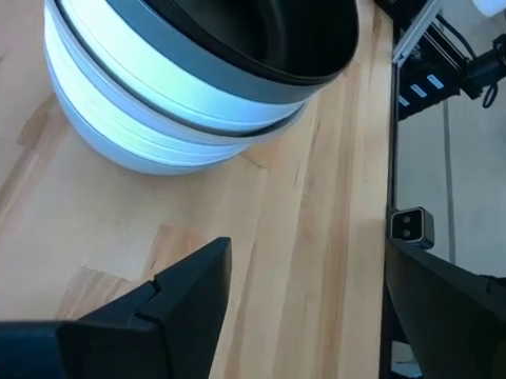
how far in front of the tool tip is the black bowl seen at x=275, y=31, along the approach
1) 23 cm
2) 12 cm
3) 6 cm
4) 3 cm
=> 1
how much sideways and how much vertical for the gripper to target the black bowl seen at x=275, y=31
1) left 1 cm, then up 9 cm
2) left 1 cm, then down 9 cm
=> 1
